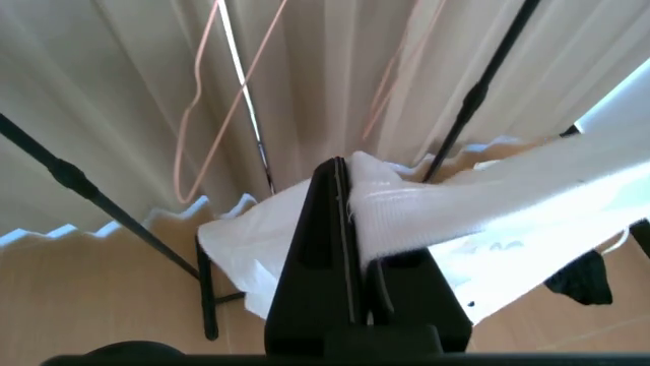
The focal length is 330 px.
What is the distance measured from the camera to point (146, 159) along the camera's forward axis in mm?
976

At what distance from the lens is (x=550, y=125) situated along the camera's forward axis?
1502 millimetres

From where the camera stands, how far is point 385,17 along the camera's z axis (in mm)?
774

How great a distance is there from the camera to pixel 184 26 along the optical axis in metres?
0.69

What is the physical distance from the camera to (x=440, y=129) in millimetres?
1274

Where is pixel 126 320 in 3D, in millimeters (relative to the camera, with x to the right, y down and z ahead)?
(-694, 496, 1182)

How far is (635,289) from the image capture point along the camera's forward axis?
1270 millimetres

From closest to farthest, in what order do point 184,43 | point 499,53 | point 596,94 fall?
1. point 499,53
2. point 184,43
3. point 596,94

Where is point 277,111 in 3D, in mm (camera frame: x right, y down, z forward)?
(-122, -199, 942)

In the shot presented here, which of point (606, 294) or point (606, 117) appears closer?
point (606, 294)

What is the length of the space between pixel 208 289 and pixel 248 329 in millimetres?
207

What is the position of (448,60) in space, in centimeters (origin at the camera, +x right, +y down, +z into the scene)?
(36.3, -34.6, 95.1)

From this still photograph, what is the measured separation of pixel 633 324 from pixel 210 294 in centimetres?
154.3

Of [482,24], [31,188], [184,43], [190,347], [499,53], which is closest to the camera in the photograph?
[499,53]

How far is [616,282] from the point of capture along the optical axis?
1.28m

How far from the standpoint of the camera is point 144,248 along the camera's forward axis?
1.31 meters

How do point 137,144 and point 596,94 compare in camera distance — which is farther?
point 596,94

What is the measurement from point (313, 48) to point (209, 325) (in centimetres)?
97.1

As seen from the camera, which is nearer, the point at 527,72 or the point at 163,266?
the point at 527,72

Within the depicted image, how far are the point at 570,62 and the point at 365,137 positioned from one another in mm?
728

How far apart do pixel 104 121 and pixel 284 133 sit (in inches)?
18.87

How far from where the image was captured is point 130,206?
3.942ft

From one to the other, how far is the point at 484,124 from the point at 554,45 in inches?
15.09
